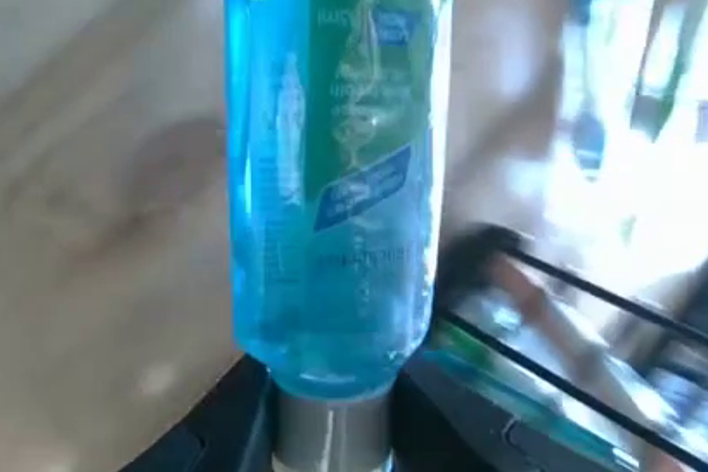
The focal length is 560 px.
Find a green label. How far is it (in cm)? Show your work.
Position in the image: (333, 172)
Edges: (308, 98), (428, 103)
Size in the image = sqrt((428 - 308)**2 + (103 - 98)**2) = 120 px
Physical size ~ 1.5 cm
Depth = focal length * physical size / size in the image = 560 * 1.5 / 120 = 7.0 cm
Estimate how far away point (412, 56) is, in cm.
6.7
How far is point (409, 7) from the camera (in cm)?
6.4
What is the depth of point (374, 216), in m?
0.071
